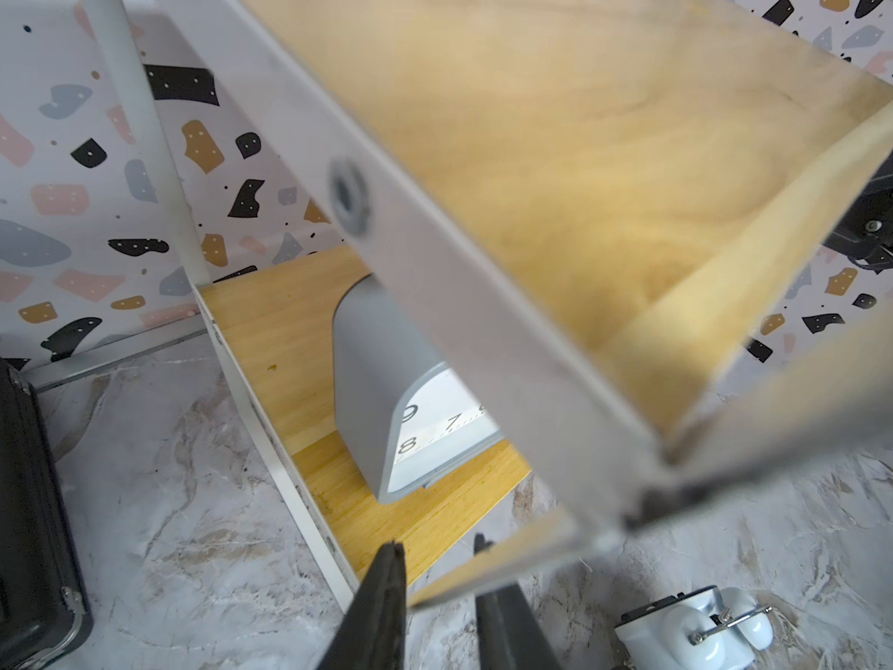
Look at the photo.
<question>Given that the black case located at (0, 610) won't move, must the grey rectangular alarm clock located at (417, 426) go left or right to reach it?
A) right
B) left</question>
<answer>B)</answer>
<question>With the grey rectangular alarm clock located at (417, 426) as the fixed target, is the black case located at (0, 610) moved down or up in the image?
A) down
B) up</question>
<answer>B)</answer>
